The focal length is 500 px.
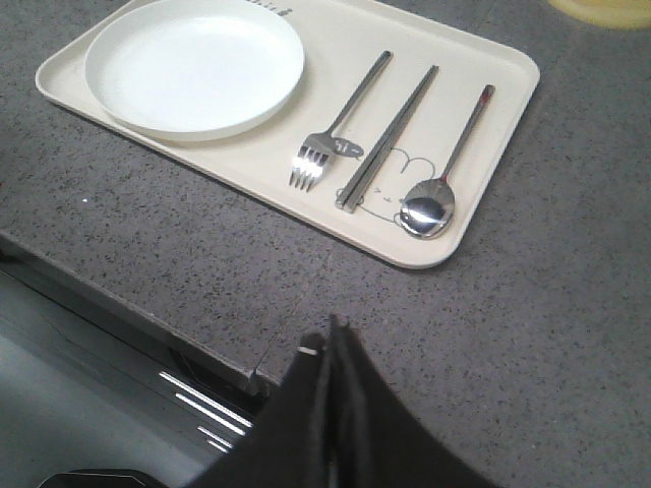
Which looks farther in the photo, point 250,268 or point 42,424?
point 42,424

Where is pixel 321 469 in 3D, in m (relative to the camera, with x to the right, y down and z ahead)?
(0.000, 0.031, 0.065)

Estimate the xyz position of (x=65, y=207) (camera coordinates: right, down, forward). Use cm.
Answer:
(-18.5, -1.7, 36.3)

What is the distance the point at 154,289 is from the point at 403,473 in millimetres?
290

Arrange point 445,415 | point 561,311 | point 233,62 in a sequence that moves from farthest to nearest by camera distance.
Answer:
point 233,62, point 561,311, point 445,415

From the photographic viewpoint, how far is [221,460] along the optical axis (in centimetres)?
6.8

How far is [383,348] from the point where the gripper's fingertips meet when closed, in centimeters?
20.2

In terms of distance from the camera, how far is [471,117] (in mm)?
425

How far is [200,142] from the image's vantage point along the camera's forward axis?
0.400 m

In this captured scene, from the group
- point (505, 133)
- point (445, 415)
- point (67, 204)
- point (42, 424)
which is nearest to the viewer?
point (445, 415)

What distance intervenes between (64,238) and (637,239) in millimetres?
404

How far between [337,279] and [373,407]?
0.846 ft

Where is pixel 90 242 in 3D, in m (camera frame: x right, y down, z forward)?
(-0.160, 0.007, 0.347)

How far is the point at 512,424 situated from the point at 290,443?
0.843 feet

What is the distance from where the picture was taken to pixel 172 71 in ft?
1.462

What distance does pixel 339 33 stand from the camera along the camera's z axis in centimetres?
49.1

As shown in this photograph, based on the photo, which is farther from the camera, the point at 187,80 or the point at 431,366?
the point at 187,80

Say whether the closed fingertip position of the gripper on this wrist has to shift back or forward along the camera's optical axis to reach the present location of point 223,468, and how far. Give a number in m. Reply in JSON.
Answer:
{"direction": "back", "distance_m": 0.051}

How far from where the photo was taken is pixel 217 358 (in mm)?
303

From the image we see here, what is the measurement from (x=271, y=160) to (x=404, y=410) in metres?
0.330

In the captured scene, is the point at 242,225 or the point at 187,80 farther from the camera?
the point at 187,80

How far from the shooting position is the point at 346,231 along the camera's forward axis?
14.08 inches

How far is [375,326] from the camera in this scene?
319mm

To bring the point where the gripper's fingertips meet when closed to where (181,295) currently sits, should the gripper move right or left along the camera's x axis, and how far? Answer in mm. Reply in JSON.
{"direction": "left", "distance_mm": 94}

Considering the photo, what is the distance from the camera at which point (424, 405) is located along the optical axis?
0.292 m

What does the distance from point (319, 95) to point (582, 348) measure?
0.282 m

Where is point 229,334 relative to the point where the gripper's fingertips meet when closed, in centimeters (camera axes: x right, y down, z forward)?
(-6.1, 3.2, 19.5)
